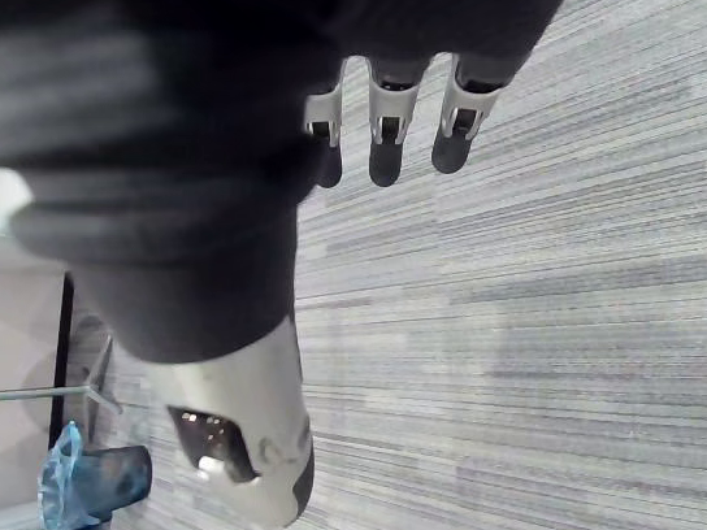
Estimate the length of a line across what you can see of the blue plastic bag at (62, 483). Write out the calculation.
Actual span ≈ 25.2 cm
Opposite edges: (54, 445), (73, 529)
Span in pixels = sqrt((73 - 54)^2 + (529 - 445)^2) = 86 px
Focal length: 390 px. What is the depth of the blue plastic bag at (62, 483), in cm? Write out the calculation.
Distance from the camera = focal length * actual span / span in pixels = 390 * 25.2 / 86 = 114.3 cm
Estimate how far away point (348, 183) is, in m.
0.869
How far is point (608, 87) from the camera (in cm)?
54.8
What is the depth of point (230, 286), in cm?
5.4
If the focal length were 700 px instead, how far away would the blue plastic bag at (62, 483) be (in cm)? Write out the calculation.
Distance from the camera = focal length * actual span / span in pixels = 700 * 25.2 / 86 = 205.1 cm
